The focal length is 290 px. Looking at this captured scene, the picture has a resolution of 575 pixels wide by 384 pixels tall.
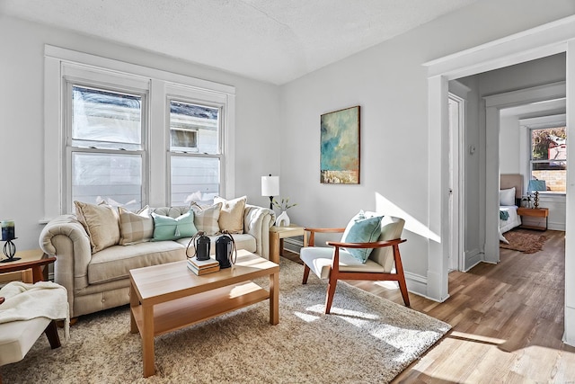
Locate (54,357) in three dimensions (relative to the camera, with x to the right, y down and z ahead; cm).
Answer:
(-153, 109, 188)

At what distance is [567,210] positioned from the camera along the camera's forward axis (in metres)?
2.07

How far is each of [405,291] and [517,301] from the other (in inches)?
43.9

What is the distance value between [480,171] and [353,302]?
2725 millimetres

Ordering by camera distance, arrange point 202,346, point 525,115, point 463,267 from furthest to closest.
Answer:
1. point 525,115
2. point 463,267
3. point 202,346

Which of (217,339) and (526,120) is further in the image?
(526,120)

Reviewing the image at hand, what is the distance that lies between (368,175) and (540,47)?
1832 millimetres

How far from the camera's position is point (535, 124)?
648 centimetres

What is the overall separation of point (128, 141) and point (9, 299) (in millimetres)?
2267

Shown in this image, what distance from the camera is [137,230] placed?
2.97 metres

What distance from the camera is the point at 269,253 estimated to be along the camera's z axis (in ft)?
12.4

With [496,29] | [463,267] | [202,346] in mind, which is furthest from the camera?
[463,267]

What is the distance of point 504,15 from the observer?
2.35 metres

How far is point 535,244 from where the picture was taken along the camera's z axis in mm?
4906

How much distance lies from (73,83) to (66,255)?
6.75 feet

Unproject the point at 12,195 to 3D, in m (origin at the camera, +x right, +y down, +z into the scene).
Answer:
(-2.73, 0.04, 2.84)

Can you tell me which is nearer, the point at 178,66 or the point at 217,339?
the point at 217,339

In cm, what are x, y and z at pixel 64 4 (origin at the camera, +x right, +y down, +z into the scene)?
(-206, -172, 264)

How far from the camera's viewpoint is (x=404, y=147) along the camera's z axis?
10.1ft

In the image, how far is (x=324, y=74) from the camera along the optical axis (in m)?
4.00

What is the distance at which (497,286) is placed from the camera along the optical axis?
310 cm

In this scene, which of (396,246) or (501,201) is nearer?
(396,246)

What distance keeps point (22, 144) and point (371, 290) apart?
3.86 meters
